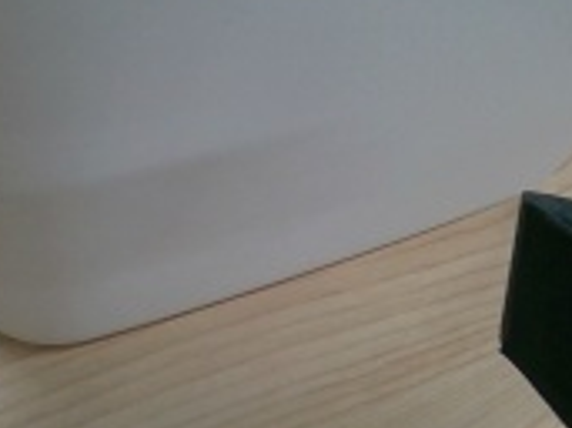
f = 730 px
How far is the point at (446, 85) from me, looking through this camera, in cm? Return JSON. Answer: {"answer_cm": 18.6}
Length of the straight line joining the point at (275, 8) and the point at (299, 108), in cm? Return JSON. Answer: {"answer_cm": 3.5}
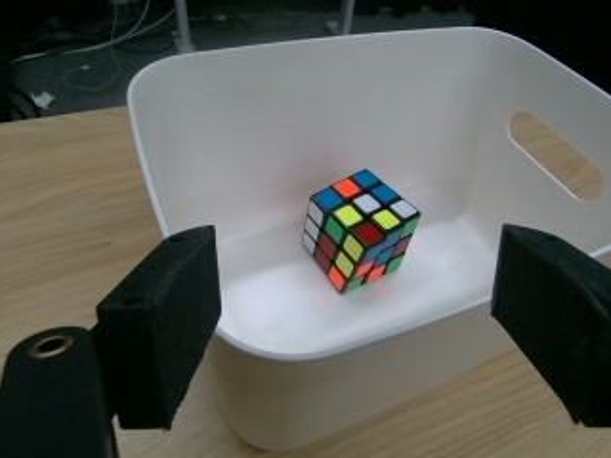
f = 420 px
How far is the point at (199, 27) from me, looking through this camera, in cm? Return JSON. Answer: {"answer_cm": 191.9}
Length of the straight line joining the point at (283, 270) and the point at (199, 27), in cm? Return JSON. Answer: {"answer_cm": 193.1}
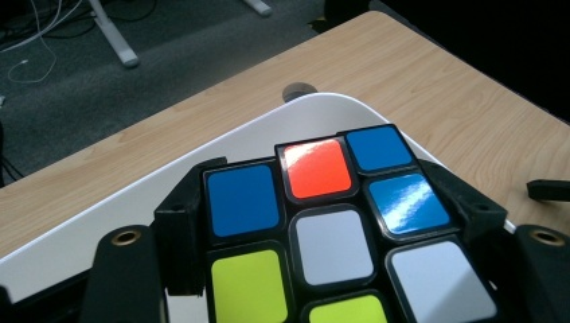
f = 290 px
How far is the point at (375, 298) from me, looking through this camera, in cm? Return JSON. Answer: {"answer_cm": 6.1}
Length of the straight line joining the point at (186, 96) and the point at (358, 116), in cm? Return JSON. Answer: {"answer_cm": 123.1}
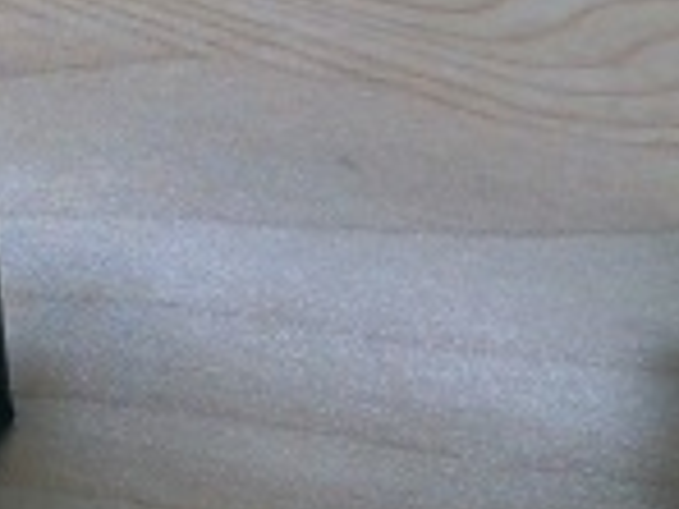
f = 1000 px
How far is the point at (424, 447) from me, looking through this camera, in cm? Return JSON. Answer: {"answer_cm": 10.2}
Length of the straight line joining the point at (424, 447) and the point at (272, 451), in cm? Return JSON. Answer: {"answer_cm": 1.5}
